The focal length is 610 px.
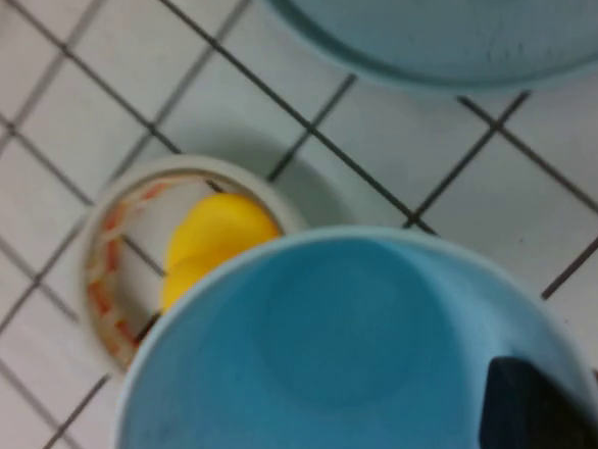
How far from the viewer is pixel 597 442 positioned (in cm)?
9.3

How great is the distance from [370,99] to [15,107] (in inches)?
6.21

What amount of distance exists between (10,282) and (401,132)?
0.612 feet

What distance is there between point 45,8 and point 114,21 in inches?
1.34

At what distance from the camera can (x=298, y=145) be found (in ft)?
0.824

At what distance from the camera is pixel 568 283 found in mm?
231

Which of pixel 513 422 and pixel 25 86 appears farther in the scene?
pixel 25 86

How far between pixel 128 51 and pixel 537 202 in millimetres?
177

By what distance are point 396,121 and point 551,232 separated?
0.071m

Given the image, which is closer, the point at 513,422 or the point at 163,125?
the point at 513,422

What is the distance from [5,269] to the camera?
0.920ft

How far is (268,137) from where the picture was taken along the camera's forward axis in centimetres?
25.3

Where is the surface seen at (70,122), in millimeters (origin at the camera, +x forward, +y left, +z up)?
(269, 99, 44)

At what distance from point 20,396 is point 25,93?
138 mm

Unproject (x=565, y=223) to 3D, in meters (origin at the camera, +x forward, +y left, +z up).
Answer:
(0.232, -0.099, 0.000)

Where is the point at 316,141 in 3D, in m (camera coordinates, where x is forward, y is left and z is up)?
(0.250, -0.007, 0.034)

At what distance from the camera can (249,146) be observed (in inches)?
10.02

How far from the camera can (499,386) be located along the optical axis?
10.5 centimetres

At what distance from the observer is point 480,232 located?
0.781 ft

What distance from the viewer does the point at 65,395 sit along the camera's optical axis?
0.911 ft

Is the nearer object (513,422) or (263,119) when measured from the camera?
(513,422)
